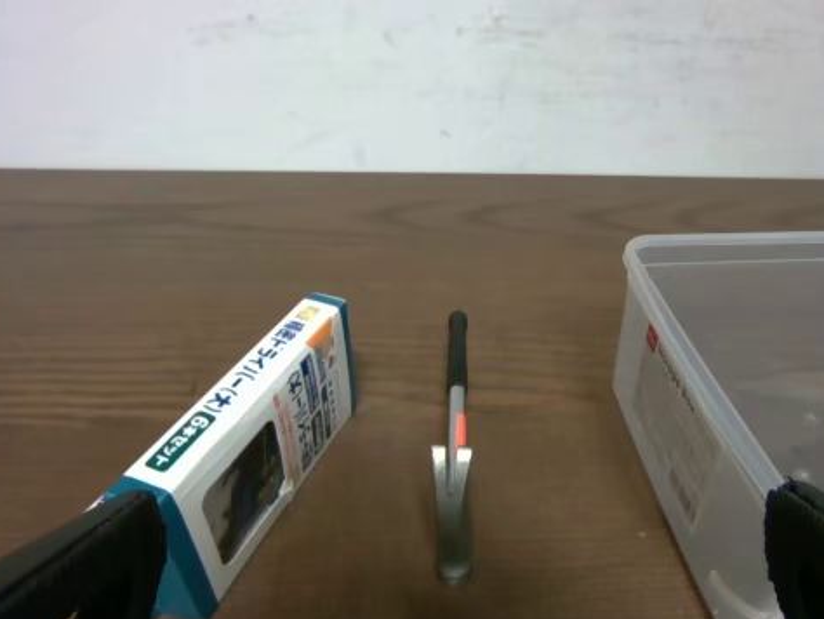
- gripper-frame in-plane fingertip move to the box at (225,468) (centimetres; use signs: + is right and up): -9.9, -7.6
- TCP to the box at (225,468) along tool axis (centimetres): 9.6
